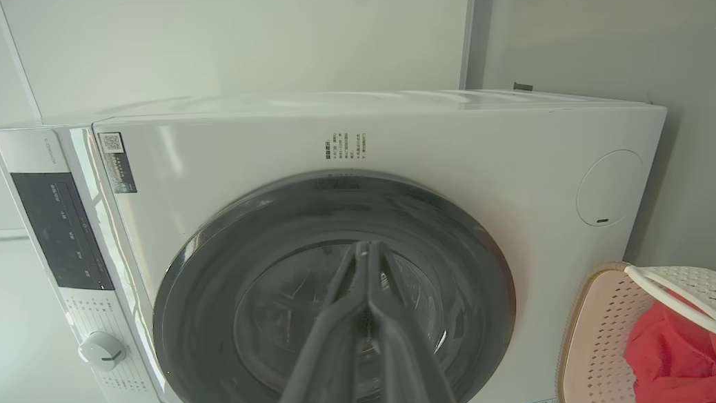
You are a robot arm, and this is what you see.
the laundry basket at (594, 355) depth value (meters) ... 0.44
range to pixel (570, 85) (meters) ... 0.67
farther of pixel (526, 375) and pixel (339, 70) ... pixel (339, 70)
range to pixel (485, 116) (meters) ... 0.42
